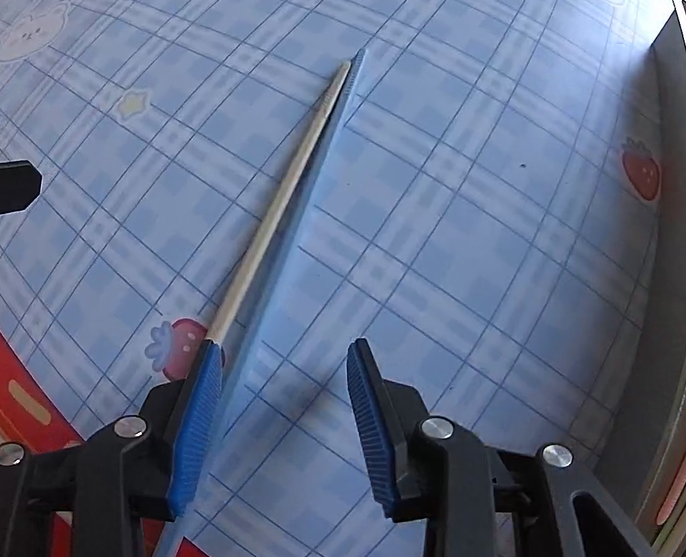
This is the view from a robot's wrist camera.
Where along the depth axis is the point at x=310, y=515, counting from the camera, in centimeters? That's 13 cm.
Where along the depth axis is the point at x=259, y=369, counting from the camera, in centimeters? That's 14 cm.
Where along the depth axis is the point at x=76, y=200, counting from the camera, in centimeters? That's 16 cm.
Where along the depth axis is the point at x=163, y=547, counting from the camera, in centimeters? That's 12 cm.
Where along the depth axis is the point at x=397, y=502, counting from the camera, in centimeters? That's 7 cm.
Where along the depth axis is the point at x=342, y=449, counting from the camera, in centimeters? That's 13 cm.
